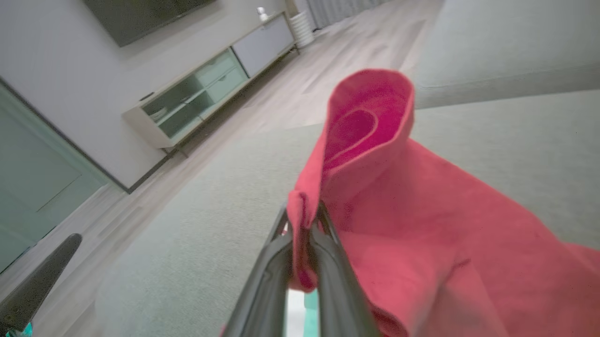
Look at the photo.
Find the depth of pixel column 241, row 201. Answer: about 1.2 ft
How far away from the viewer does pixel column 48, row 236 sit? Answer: about 7.0 ft
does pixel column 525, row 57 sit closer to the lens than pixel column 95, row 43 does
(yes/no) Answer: yes
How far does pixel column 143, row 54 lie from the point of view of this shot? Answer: about 6.0 ft
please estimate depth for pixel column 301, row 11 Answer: about 10.4 ft
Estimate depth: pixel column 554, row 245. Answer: about 0.4 ft
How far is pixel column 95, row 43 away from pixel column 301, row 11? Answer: about 8.5 ft
